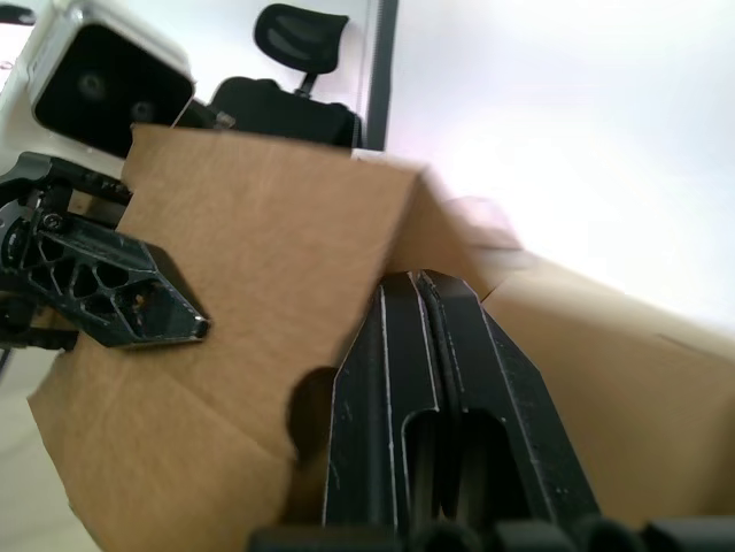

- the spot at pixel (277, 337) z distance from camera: 3.7 inches
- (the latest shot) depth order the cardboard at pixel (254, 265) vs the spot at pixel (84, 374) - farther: the spot at pixel (84, 374)
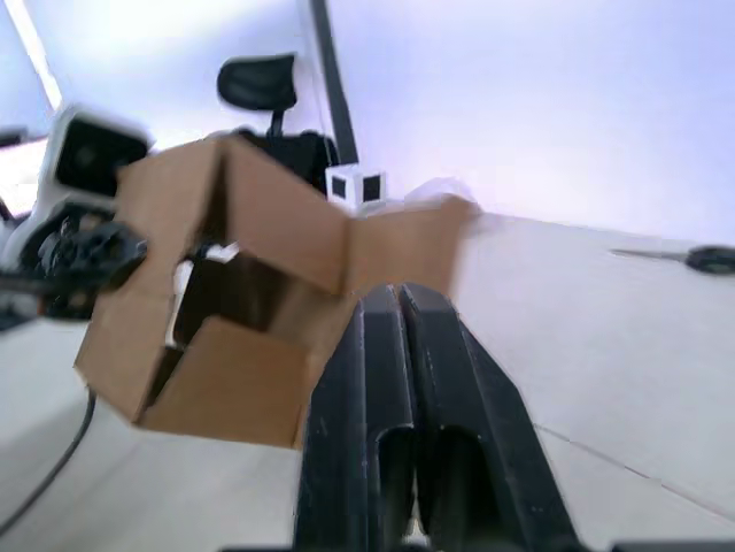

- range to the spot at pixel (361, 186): 32.9 inches
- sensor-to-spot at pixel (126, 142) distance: 10.1 inches
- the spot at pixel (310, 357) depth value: 7.1 inches
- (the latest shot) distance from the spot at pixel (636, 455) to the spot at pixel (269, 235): 11.7 inches
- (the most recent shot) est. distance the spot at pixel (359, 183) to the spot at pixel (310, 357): 26.7 inches
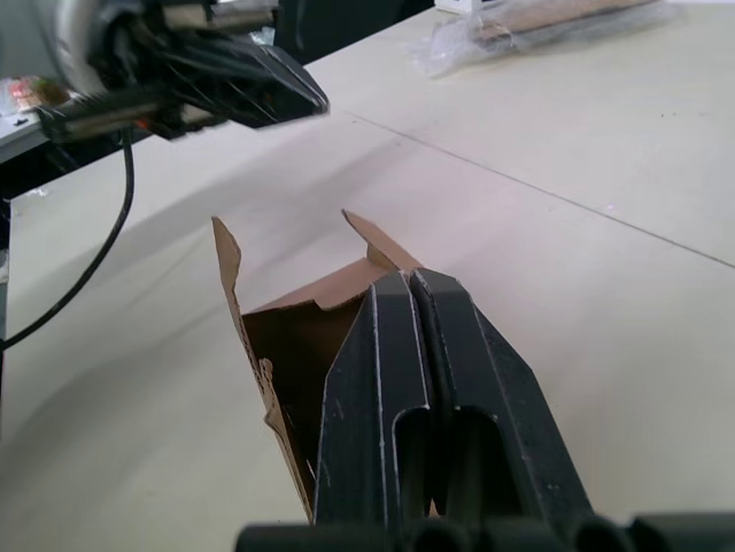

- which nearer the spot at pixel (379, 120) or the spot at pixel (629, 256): the spot at pixel (629, 256)
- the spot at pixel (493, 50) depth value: 19.9 inches
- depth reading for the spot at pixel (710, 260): 9.8 inches
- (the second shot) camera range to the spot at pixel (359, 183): 32.7 inches
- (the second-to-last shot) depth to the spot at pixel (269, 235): 6.7 inches
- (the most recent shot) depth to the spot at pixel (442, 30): 22.4 inches
